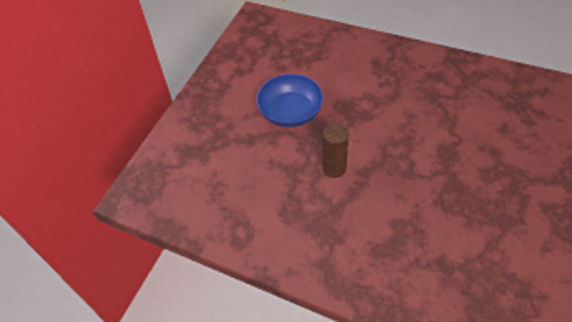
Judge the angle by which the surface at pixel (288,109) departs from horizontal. 0°
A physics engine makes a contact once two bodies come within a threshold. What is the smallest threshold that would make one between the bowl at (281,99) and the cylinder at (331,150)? 0.066 m
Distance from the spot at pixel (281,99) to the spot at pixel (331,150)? 0.189 m
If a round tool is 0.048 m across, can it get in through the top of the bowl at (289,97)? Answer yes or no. yes
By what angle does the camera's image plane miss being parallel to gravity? 55°
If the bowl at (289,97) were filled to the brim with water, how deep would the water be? 0.028 m
